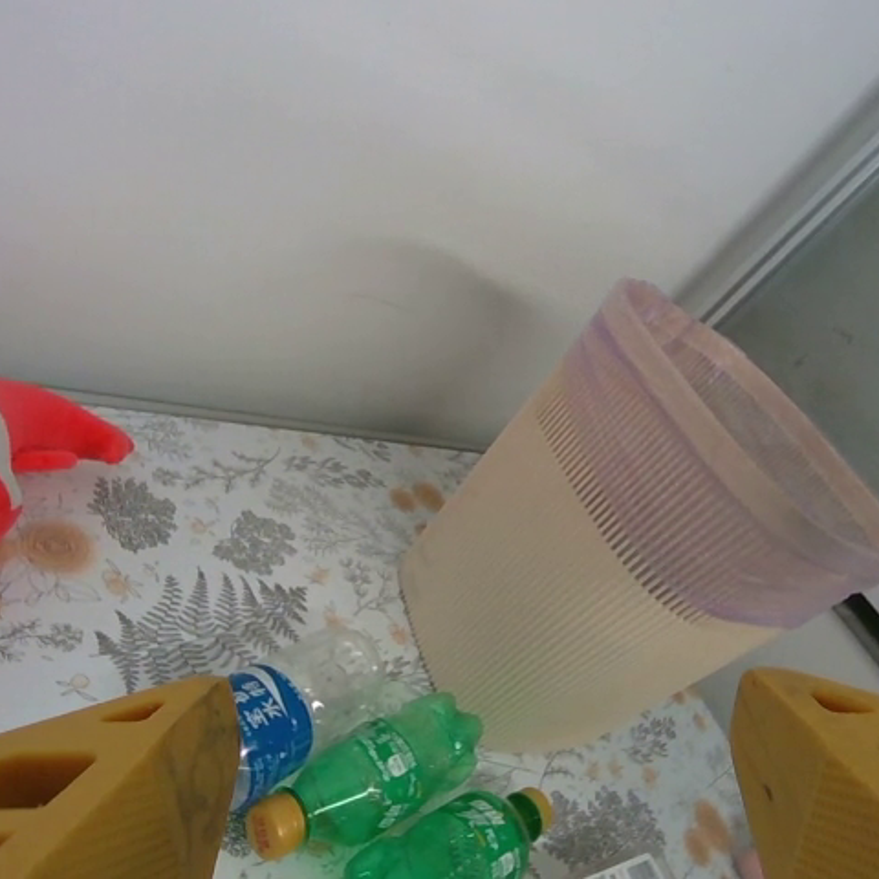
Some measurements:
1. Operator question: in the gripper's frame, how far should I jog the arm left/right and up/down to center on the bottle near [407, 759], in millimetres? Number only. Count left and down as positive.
41, 274
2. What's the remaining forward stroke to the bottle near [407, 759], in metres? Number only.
0.227
